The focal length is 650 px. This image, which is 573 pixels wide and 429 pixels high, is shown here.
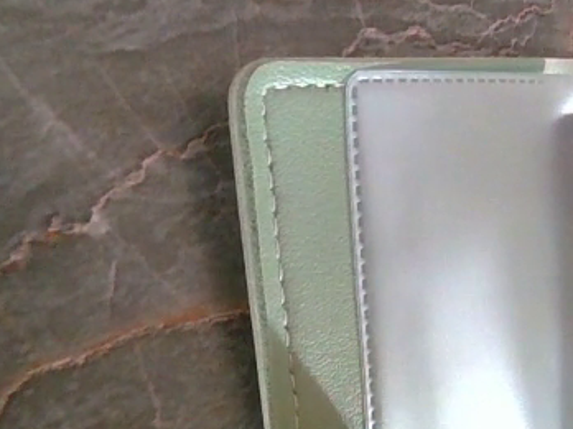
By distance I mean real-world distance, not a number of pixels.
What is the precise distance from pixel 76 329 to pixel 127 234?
0.013 meters

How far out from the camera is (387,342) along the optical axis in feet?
0.304

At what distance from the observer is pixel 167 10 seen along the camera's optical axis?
8.7cm

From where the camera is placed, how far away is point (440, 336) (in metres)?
0.096

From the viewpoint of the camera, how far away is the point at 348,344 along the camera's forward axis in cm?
9.0

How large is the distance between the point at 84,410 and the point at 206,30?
5.1 cm

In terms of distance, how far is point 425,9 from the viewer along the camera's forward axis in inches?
4.14

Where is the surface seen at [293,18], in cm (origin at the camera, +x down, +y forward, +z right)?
(-2.8, 9.5, 0.1)

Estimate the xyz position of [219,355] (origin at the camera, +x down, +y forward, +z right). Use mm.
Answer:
(19, 87, -9)

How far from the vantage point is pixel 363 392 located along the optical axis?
91 mm

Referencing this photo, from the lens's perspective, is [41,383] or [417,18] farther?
[417,18]

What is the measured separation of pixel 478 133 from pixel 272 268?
0.040 metres

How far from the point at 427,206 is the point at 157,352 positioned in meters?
0.044

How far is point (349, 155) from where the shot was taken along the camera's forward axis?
92 mm

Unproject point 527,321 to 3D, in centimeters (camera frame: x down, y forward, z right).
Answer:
(1.8, 10.2, 4.0)

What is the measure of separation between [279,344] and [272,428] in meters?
0.011

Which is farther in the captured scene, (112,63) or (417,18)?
(417,18)

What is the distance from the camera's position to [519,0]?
114 mm

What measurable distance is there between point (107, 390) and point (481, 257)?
58 millimetres

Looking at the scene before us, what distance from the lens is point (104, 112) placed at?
8.3cm
